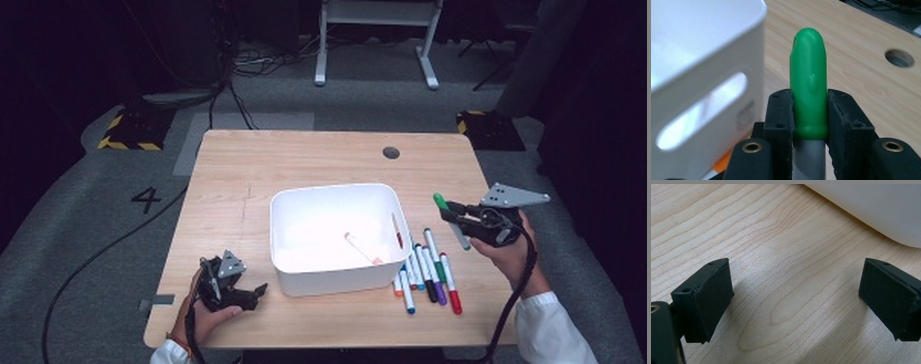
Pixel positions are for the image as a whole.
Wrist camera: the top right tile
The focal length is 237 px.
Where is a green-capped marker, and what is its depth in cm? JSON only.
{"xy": [808, 89], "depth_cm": 9.8}
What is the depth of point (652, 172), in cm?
16.8
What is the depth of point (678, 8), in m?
0.299
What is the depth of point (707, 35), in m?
0.295
